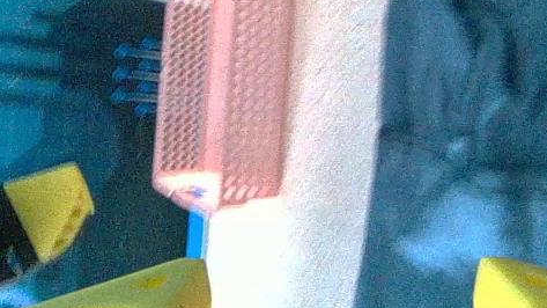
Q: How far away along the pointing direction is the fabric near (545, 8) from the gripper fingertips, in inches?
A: 9.2 inches more.
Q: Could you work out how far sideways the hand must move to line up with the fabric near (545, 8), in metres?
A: Best guess: 0.138 metres to the right.
